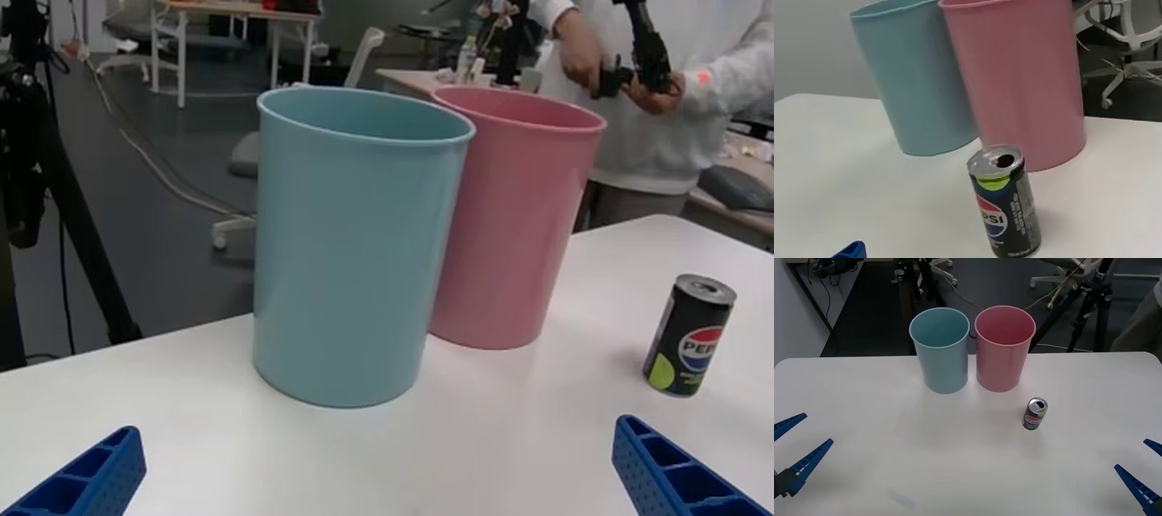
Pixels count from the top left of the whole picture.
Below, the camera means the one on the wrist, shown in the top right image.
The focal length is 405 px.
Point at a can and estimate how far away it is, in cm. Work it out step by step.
Location: (1004, 203)
Edges: (980, 208), (1031, 195)
Apparent size = sqrt((1031 - 980)**2 + (208 - 195)**2) = 53 px
Real size ~ 4.9 cm
Depth = focal length * real size / apparent size = 405 * 4.9 / 53 = 37.4 cm
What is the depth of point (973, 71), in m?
0.48
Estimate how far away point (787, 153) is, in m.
0.74
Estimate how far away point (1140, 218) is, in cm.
41.1
